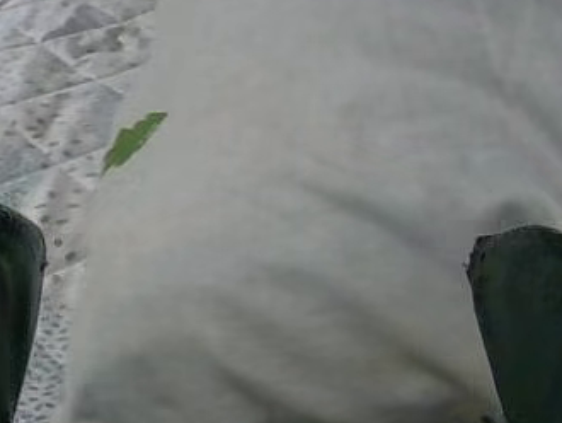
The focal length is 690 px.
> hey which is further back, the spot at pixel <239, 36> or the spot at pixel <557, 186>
spot at pixel <239, 36>
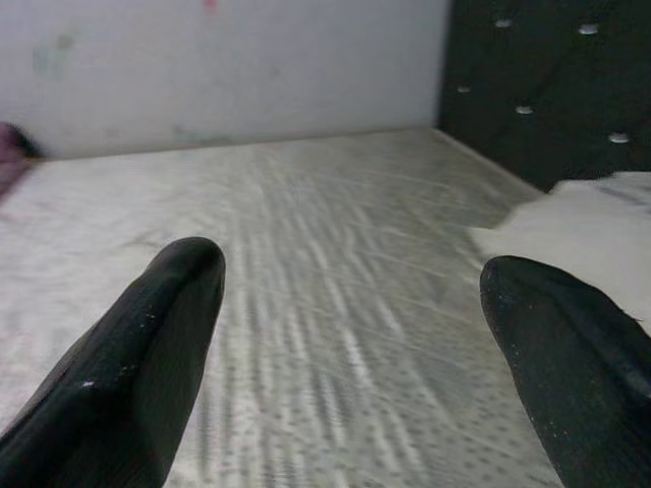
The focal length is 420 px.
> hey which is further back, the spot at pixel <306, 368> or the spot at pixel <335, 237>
spot at pixel <335, 237>
